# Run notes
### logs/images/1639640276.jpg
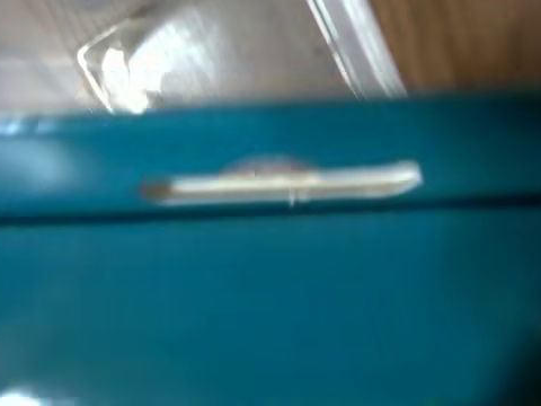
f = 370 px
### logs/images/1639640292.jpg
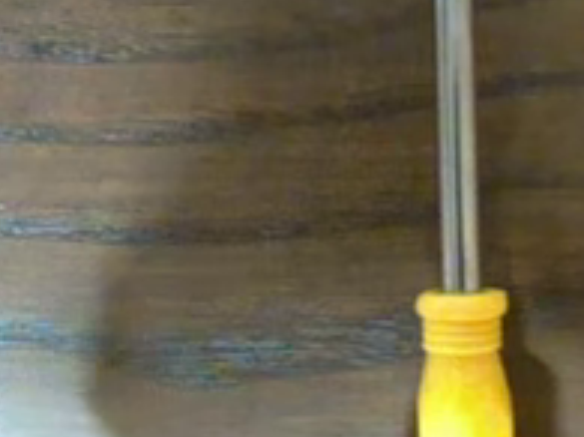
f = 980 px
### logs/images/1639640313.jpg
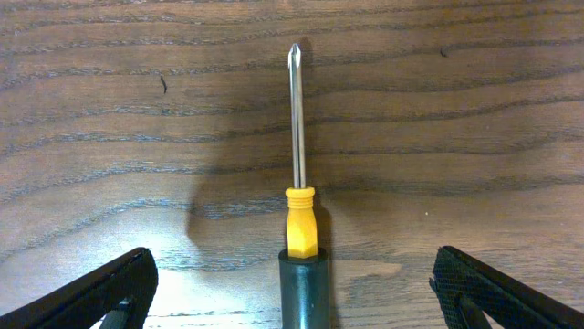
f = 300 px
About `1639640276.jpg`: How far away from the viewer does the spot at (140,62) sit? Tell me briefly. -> Somewhere near 256 mm.
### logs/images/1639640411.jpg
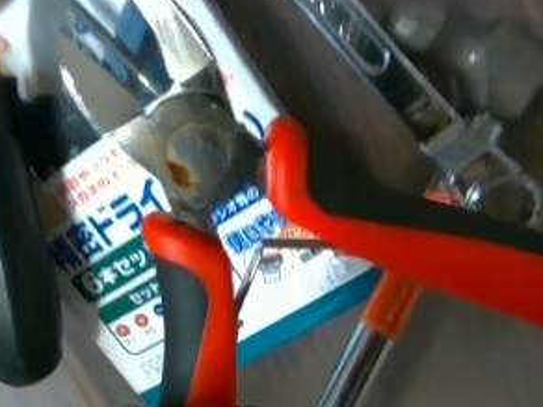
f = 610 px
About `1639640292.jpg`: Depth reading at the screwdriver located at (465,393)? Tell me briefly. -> 107 mm or so.
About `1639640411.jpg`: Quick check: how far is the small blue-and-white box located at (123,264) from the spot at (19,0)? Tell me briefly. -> 67 mm or so.
